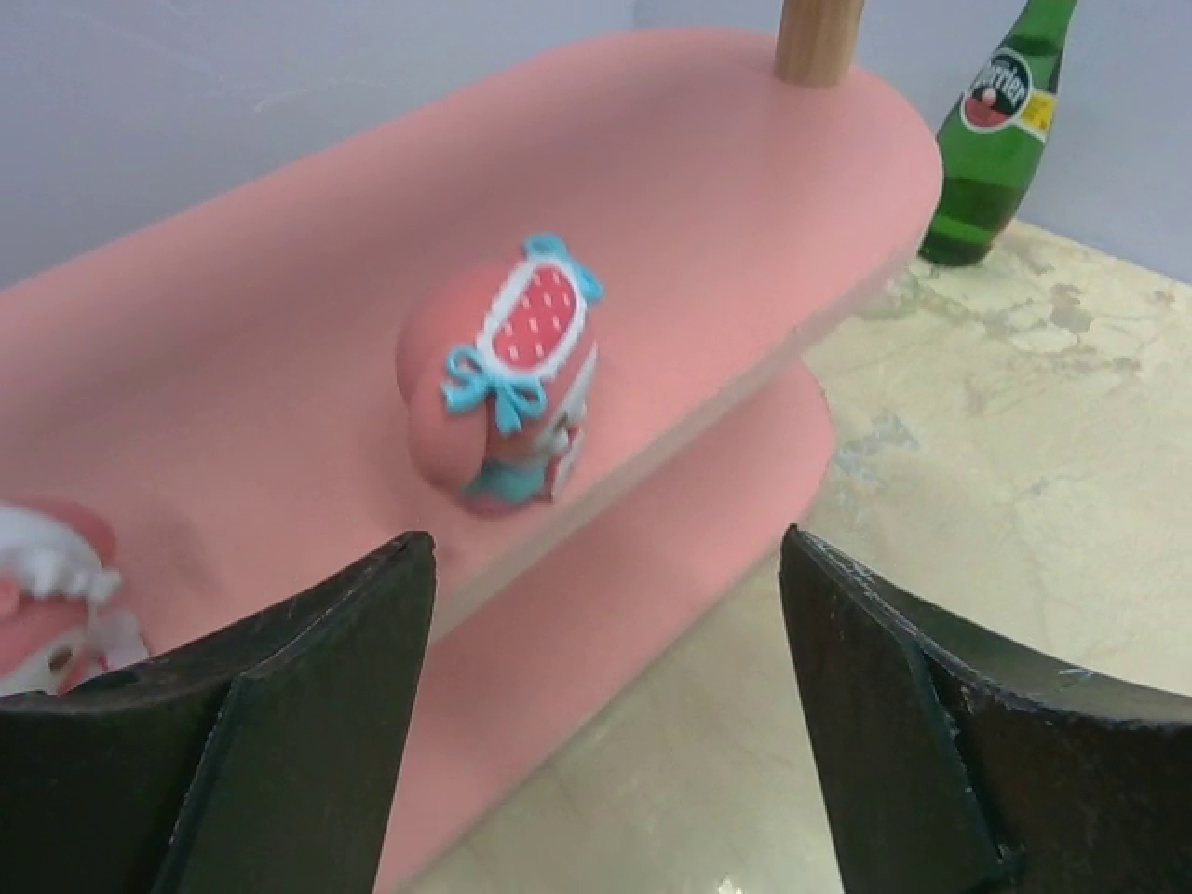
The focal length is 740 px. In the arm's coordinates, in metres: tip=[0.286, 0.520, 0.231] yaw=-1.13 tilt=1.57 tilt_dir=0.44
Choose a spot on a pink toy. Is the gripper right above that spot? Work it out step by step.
Pink toy: pixel (498, 349)
Where the gripper would land: (624, 816)
Gap right in the picture ≈ -0.019 m
Gap up in the picture ≈ 0.026 m
Picture right, in the arm's axes = (cos(yaw), sin(yaw)) = (cos(-1.13), sin(-1.13)) = (0.427, -0.904)
Picture up, in the arm's axes = (-sin(yaw), cos(yaw)) = (0.904, 0.427)
Move = gap right × picture right + gap up × picture up = -0.019 × (0.427, -0.904) + 0.026 × (0.904, 0.427) = (0.015, 0.028) m
Target = tip + move = (0.286, 0.520) + (0.015, 0.028) = (0.301, 0.548) m
Length of the move = √(0.015² + 0.028²) = 0.032 m
Lined up (within 0.02 m)? 0.032 ≥ 0.02, so no
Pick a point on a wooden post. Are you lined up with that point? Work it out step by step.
Wooden post: pixel (816, 32)
Where the gripper would land: (624, 816)
Gap right in the picture ≈ 0.078 m
Gap up in the picture ≈ 0.217 m
Picture right, in the arm's axes = (cos(yaw), sin(yaw)) = (cos(-1.13), sin(-1.13)) = (0.427, -0.904)
Picture up, in the arm's axes = (-sin(yaw), cos(yaw)) = (0.904, 0.427)
Move = gap right × picture right + gap up × picture up = 0.078 × (0.427, -0.904) + 0.217 × (0.904, 0.427) = (0.229, 0.022) m
Target = tip + move = (0.286, 0.520) + (0.229, 0.022) = (0.515, 0.542) m
Length of the move = √(0.229² + 0.022²) = 0.230 m
Lined up (within 0.02 m)? 0.230 ≥ 0.02, so no
